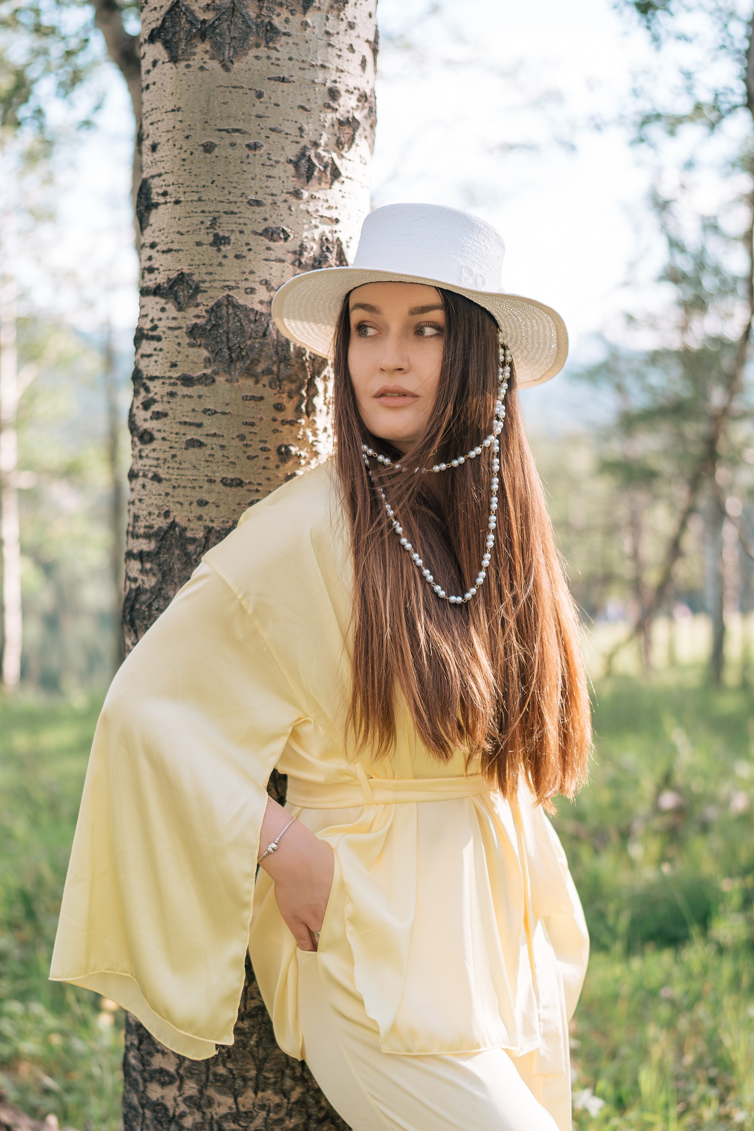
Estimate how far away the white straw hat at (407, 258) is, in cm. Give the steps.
Edge pixels: (272, 300), (567, 344)
Actual size: about 34.0 cm
Size in pixels = sqrt((567 - 272)^2 + (344 - 300)^2) = 298 px
Focal length: about 1100 px
Depth = focal length * actual size / size in pixels = 1100 * 34.0 / 298 = 125.5 cm
